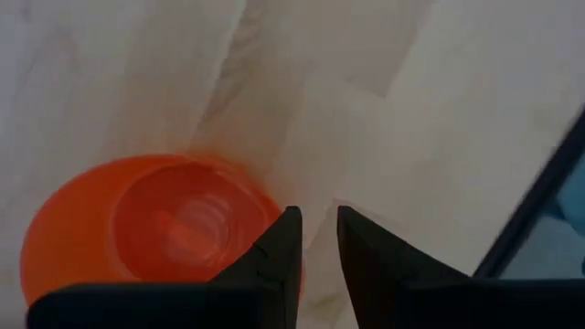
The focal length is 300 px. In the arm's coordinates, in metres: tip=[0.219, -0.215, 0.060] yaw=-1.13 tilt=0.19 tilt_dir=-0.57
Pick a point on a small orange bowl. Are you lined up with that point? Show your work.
Small orange bowl: pixel (155, 228)
Where the gripper would land: (292, 170)
Gap right in the image ≈ -0.079 m
Gap up in the image ≈ -0.027 m
Image right, in the arm's axes = (cos(yaw), sin(yaw)) = (cos(-1.13), sin(-1.13)) = (0.427, -0.904)
Image up, in the arm's axes = (-sin(yaw), cos(yaw)) = (0.904, 0.427)
Move = gap right × image right + gap up × image up = -0.079 × (0.427, -0.904) + (-0.027) × (0.904, 0.427) = (-0.058, 0.060) m
Goal = tip + move = (0.219, -0.215) + (-0.058, 0.060) = (0.161, -0.155) m
Distance to move = √((-0.058)² + 0.060²) = 0.083 m
Lined up (within 0.02 m)? 0.083 ≥ 0.02, so no
